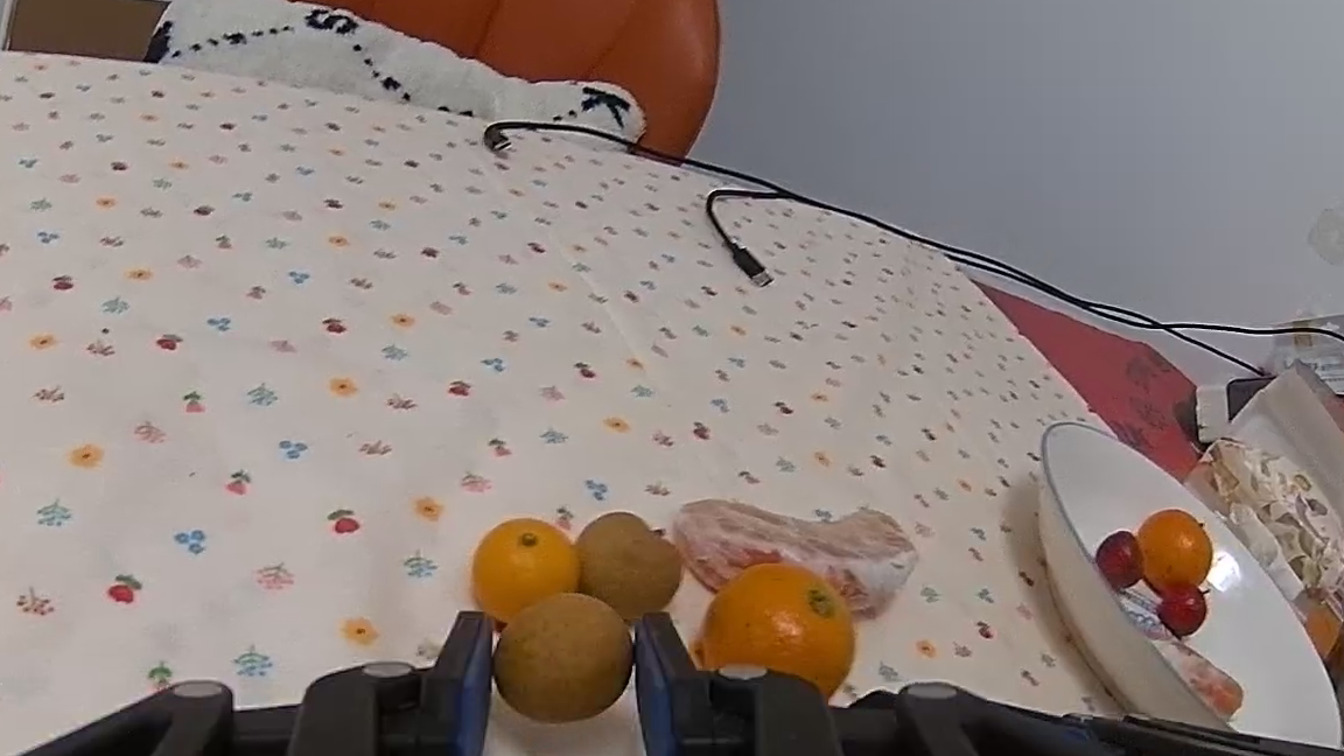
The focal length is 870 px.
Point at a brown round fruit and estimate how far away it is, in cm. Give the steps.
Pixel: (560, 662)
Edge pixels: (562, 594), (562, 722)
Apparent size = 722 - 594 = 128 px
Real size: about 2.3 cm
Distance from the camera = focal length * real size / apparent size = 870 * 2.3 / 128 = 15.6 cm
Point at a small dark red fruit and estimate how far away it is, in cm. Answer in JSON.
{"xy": [1117, 552], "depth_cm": 31.7}
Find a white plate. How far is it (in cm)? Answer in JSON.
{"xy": [1098, 483], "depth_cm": 36.1}
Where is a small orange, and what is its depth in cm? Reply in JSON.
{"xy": [786, 620], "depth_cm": 19.3}
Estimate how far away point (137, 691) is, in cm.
14.8
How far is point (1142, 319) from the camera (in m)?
0.896
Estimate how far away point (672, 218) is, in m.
0.463
